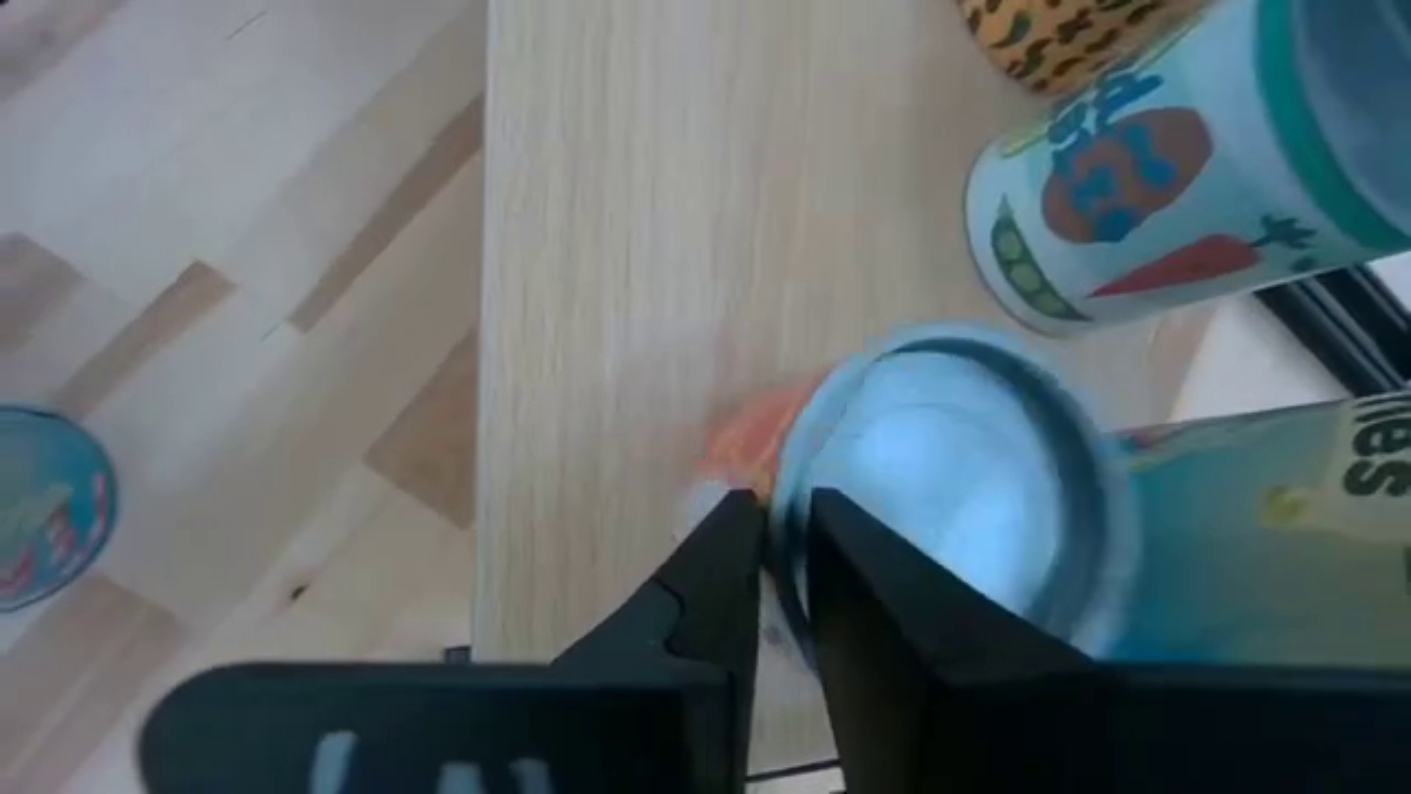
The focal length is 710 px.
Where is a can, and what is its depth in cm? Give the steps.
Position in the image: (56, 466)
Edges: (58, 415), (58, 589)
Size in pixels = 589 - 415 = 174 px
Real size ≈ 5.5 cm
Distance from the camera = focal length · real size / size in pixels = 710 · 5.5 / 174 = 22.4 cm
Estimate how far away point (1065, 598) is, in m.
0.123
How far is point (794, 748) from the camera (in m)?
0.160
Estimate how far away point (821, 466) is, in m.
0.114
